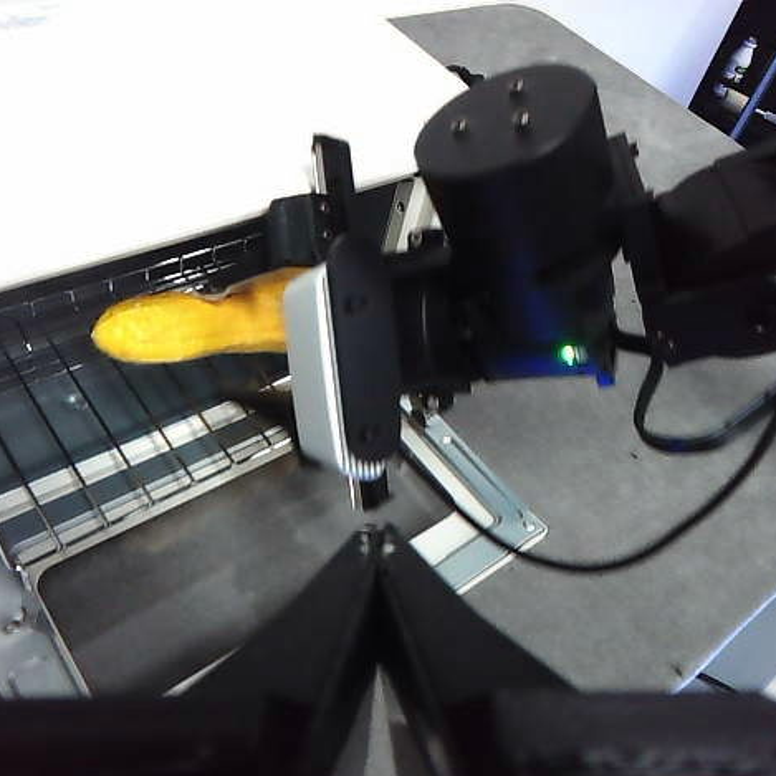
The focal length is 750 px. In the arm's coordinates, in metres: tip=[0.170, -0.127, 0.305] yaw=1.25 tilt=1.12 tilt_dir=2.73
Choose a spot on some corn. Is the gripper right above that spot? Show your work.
Corn: at (191, 320)
Where the gripper would land: below the image
Gap right in the image ≈ -0.062 m
Gap up in the image ≈ 0.184 m
Image right, in the arm's axes = (cos(yaw), sin(yaw)) = (cos(1.25), sin(1.25)) = (0.315, 0.949)
Image up, in the arm's axes = (-sin(yaw), cos(yaw)) = (-0.949, 0.315)
Move = gap right × image right + gap up × image up = -0.062 × (0.315, 0.949) + 0.184 × (-0.949, 0.315) = (-0.194, -0.001) m
Target = tip + move = (0.170, -0.127) + (-0.194, -0.001) = (-0.024, -0.128) m
Distance to move = √((-0.194)² + (-0.001)²) = 0.194 m
Lined up (within 0.02 m)? 0.194 ≥ 0.02, so no
